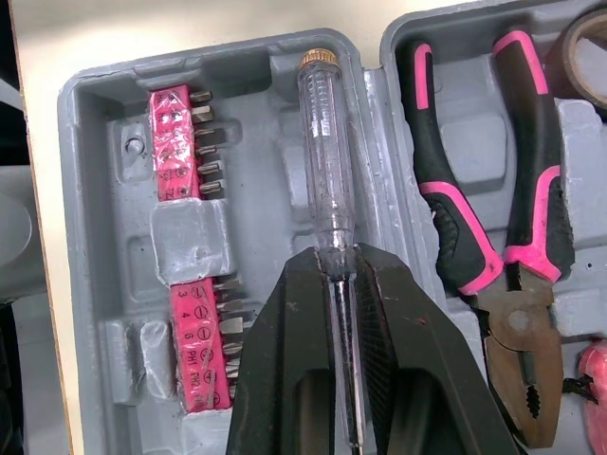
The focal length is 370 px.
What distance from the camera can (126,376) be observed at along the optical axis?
13.7cm

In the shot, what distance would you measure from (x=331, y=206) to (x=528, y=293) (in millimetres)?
83

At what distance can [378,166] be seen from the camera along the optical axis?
0.138 m

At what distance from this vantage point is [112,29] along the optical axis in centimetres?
16.4

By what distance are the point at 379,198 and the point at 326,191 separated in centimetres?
3.6

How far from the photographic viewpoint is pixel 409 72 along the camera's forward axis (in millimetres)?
142

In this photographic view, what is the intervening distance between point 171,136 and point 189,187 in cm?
2.1

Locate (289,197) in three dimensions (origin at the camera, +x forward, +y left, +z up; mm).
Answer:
(149, 6, 12)

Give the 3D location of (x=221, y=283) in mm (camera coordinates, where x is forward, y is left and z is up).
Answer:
(141, 31, -21)

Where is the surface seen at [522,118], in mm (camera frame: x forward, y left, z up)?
(142, -84, 42)

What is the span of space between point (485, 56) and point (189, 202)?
13.2 cm

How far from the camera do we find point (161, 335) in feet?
0.451

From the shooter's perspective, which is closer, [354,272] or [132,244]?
[354,272]

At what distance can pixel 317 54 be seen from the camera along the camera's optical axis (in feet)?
0.401

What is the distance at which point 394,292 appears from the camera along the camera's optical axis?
0.235 feet

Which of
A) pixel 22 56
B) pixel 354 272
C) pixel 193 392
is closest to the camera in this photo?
pixel 354 272

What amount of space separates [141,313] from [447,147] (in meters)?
0.135

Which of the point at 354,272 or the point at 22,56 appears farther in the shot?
the point at 22,56

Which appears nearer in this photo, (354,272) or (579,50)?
(354,272)

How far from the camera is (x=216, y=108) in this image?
0.505ft

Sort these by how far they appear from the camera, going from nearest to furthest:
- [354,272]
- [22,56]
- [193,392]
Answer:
[354,272] < [193,392] < [22,56]

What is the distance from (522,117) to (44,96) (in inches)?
7.91

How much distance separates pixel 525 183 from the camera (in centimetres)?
13.8
